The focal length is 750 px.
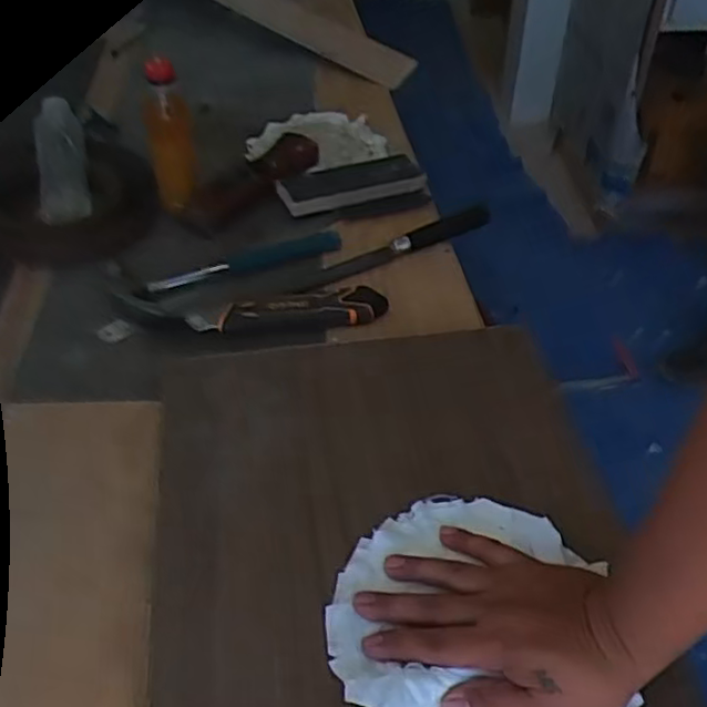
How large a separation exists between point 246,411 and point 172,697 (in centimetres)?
24.3

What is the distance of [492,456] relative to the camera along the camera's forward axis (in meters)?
0.579

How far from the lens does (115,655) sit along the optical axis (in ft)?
1.655

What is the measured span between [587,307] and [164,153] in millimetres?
1194

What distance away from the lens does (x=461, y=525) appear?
1.785ft

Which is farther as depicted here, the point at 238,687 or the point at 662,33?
the point at 662,33

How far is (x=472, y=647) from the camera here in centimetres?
44.8

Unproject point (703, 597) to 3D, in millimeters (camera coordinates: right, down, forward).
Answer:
(185, 129, 395)

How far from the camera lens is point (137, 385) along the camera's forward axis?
0.688 m

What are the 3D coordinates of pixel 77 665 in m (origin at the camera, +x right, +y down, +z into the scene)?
(-0.185, 0.208, 0.500)

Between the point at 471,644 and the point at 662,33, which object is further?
the point at 662,33

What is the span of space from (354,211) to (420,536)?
466mm

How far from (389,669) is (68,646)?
0.221 metres

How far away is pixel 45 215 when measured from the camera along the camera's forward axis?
0.831 meters

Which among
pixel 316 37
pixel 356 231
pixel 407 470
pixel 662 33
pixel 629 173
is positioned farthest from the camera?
pixel 629 173

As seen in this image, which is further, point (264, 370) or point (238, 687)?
point (264, 370)

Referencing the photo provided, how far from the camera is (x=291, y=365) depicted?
679 mm

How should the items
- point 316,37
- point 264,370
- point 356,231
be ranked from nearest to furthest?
1. point 264,370
2. point 356,231
3. point 316,37

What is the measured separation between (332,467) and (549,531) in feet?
0.567

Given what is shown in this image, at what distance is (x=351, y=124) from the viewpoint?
1.035 meters

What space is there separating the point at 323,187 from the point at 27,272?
1.139 ft

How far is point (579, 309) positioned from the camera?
174.1cm

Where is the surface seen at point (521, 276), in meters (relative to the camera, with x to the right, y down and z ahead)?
(0.371, -0.170, 1.655)
